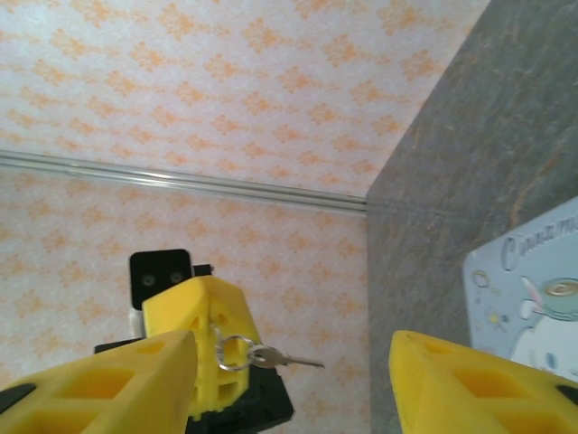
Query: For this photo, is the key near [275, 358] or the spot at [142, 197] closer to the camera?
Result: The key near [275, 358].
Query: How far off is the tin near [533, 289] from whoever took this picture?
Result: 8 in.
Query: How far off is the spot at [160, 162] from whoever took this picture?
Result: 33 in.
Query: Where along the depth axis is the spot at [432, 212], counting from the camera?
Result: 20 in.
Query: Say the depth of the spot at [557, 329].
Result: 8 in.
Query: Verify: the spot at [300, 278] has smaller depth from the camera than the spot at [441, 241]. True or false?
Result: False.
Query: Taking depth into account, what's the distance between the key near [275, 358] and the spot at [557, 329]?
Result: 6 in.
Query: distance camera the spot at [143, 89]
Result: 25 in.
